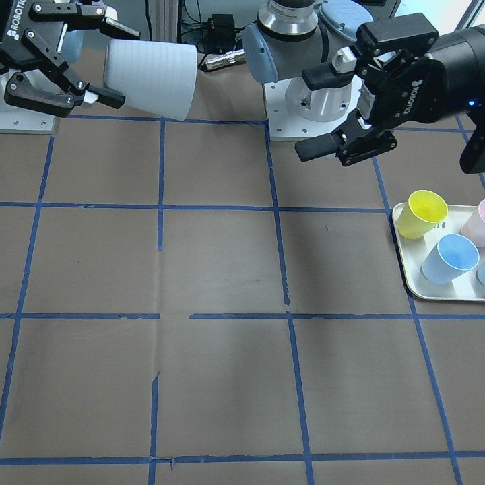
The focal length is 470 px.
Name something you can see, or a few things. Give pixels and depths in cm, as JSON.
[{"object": "yellow plastic cup", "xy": [423, 211], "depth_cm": 94.6}, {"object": "blue cup near yellow", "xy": [453, 254], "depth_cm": 89.8}, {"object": "silver flashlight", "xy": [230, 57], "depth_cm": 117.2}]
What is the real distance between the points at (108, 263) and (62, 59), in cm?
51.8
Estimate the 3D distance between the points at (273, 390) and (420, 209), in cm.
47.6
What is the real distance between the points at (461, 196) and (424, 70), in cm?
72.6
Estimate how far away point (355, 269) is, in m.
0.917
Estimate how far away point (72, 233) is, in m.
0.931
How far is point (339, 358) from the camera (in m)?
0.830
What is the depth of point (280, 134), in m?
1.081
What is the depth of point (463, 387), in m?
0.811
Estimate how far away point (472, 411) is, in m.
0.796
